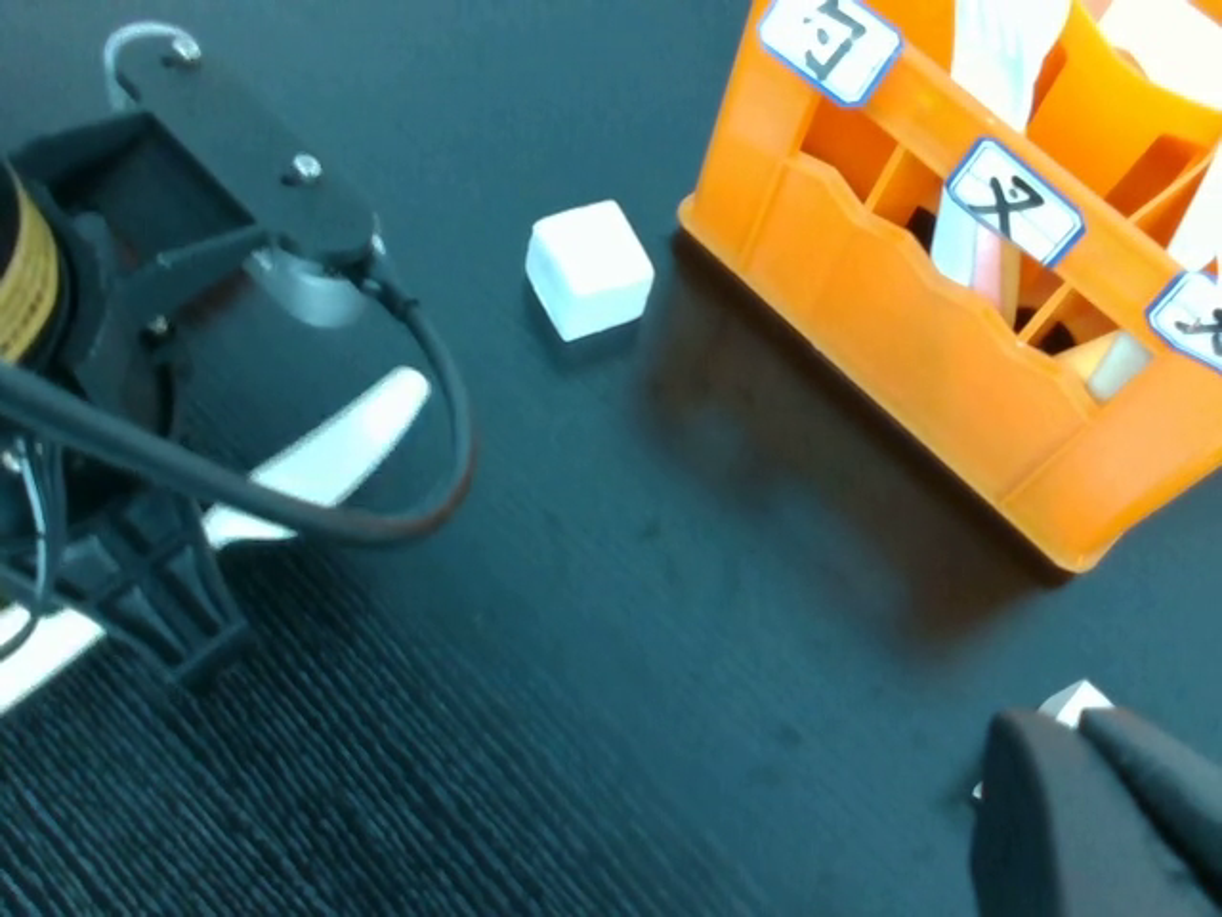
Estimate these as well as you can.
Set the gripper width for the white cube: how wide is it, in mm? 44 millimetres
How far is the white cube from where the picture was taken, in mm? 409 millimetres
